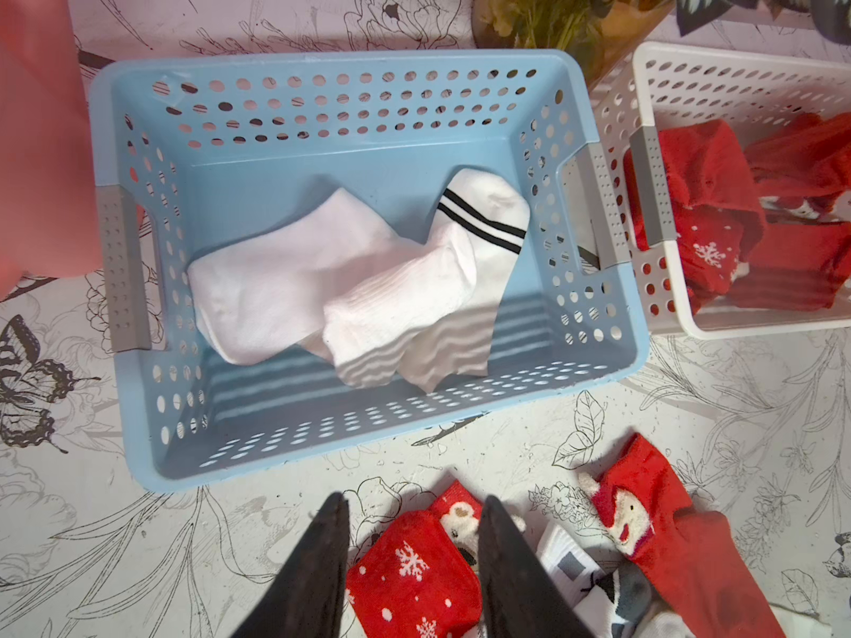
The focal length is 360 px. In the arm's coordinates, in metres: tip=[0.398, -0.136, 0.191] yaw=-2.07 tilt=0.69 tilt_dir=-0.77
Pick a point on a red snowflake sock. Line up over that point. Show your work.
Red snowflake sock: pixel (415, 575)
Where the gripper would land: (364, 433)
Offset right in the picture ≈ 0.034 m
Offset up in the picture ≈ -0.083 m
Picture right, in the arm's axes = (cos(yaw), sin(yaw)) = (cos(-2.07), sin(-2.07)) = (-0.479, -0.878)
Picture up, in the arm's axes = (-sin(yaw), cos(yaw)) = (0.878, -0.479)
Move = offset right × picture right + offset up × picture up = 0.034 × (-0.479, -0.878) + (-0.083) × (0.878, -0.479) = (-0.089, 0.010) m
Target = tip + move = (0.398, -0.136) + (-0.089, 0.010) = (0.309, -0.126) m
Distance to move = √((-0.089)² + 0.010²) = 0.090 m
Lined up already (within 0.02 m)? 0.090 ≥ 0.02, so no
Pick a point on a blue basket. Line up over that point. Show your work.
Blue basket: pixel (309, 59)
Where the gripper would land: (364, 433)
Offset right in the picture ≈ -0.043 m
Offset up in the picture ≈ 0.209 m
Picture right, in the arm's axes = (cos(yaw), sin(yaw)) = (cos(-2.07), sin(-2.07)) = (-0.479, -0.878)
Picture up, in the arm's axes = (-sin(yaw), cos(yaw)) = (0.878, -0.479)
Move = offset right × picture right + offset up × picture up = -0.043 × (-0.479, -0.878) + 0.209 × (0.878, -0.479) = (0.204, -0.062) m
Target = tip + move = (0.398, -0.136) + (0.204, -0.062) = (0.602, -0.198) m
Distance to move = √(0.204² + (-0.062)²) = 0.213 m
Lined up already (within 0.02 m)? 0.213 ≥ 0.02, so no
